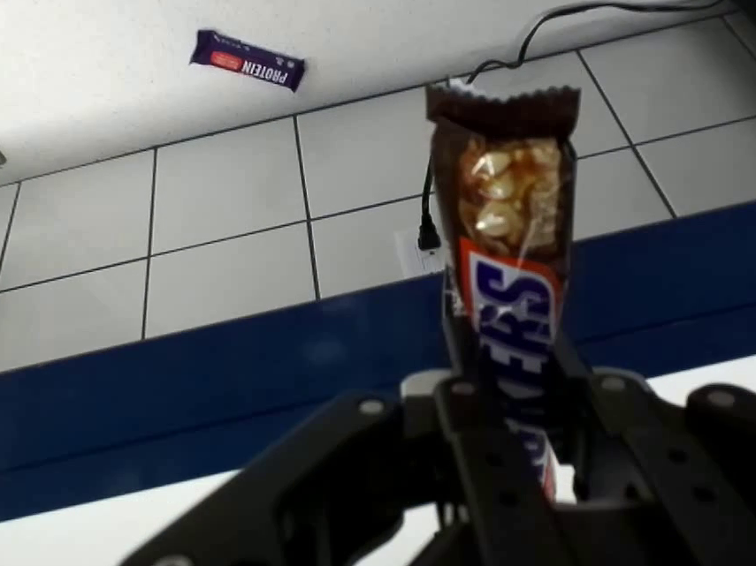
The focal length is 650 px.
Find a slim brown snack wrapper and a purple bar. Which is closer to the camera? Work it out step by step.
Slim brown snack wrapper: at (513, 192), depth ≈ 13.3 cm
Purple bar: at (246, 60), depth ≈ 82.3 cm
Comparison: 13.3 < 82.3
Answer: slim brown snack wrapper
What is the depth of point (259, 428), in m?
0.263
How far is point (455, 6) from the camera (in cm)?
82.0
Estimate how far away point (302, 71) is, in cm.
85.3
